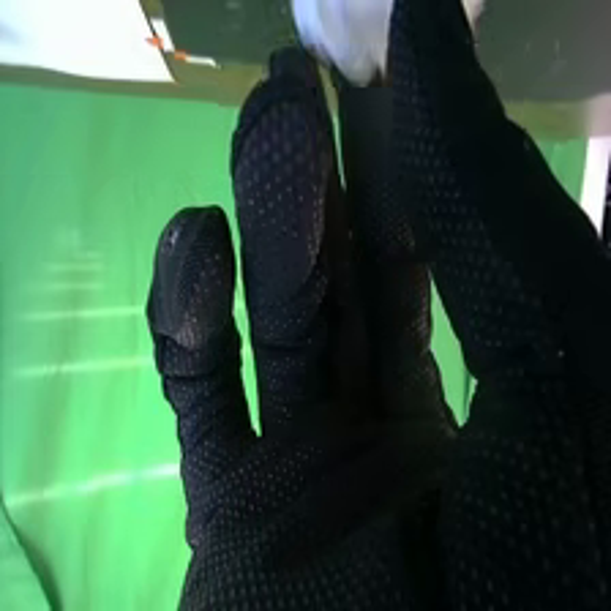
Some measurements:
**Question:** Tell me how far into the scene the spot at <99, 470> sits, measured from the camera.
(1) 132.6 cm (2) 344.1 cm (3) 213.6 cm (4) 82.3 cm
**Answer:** 4

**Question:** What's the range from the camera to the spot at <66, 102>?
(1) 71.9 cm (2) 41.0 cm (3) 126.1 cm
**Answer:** 1

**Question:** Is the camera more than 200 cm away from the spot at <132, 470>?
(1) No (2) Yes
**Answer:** 1

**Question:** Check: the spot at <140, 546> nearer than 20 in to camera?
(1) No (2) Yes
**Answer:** 1

